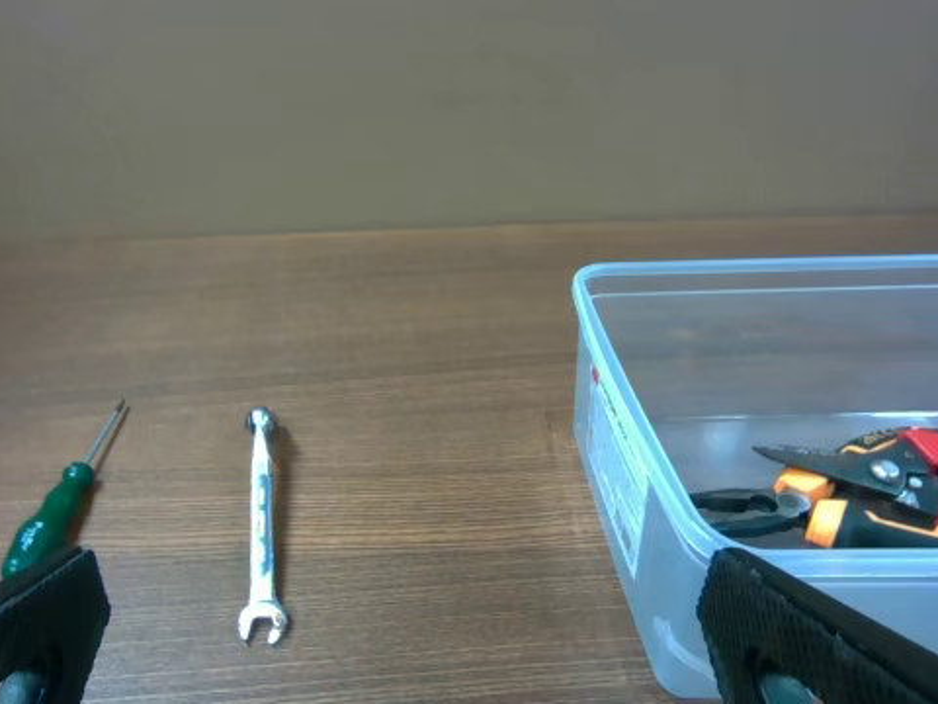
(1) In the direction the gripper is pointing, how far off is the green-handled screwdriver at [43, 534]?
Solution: About 157 mm, forward only.
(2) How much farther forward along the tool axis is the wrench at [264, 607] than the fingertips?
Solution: 124 mm from the fingertips.
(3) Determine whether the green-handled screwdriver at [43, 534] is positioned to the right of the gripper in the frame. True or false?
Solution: False.
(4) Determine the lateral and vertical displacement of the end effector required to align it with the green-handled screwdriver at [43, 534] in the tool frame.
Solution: You'd move 172 mm left and 135 mm down.
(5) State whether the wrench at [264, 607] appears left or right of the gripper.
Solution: I'd say left.
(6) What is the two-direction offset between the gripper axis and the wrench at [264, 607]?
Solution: Go 61 mm left and 144 mm down.
